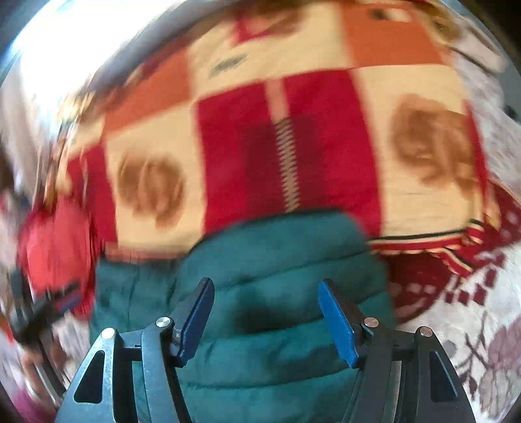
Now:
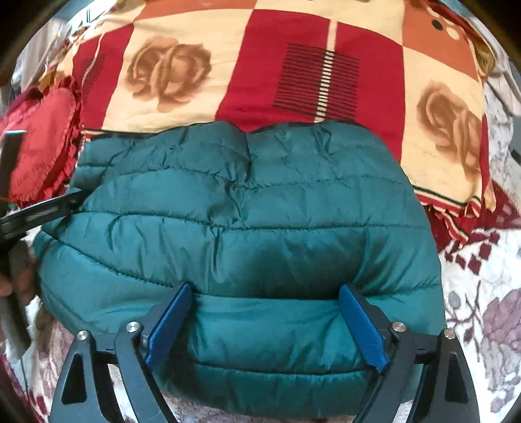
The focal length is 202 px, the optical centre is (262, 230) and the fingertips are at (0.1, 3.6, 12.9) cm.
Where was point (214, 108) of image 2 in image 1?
[201, 222]
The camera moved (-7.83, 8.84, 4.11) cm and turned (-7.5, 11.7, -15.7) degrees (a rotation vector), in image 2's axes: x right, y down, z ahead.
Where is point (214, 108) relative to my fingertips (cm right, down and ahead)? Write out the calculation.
Same point in image 1: (201, 222)
Lens distortion: too large to triangulate
Depth: about 24.7 cm
Right of the camera: about -6.9 cm
Down from the camera: about -17.6 cm
Offset = (right, down, depth) - fingertips = (-6.9, -17.6, 24.7) - (0.1, 3.6, 12.9) = (-7.0, -21.2, 11.8) cm
Is that point where the fingertips would close? no
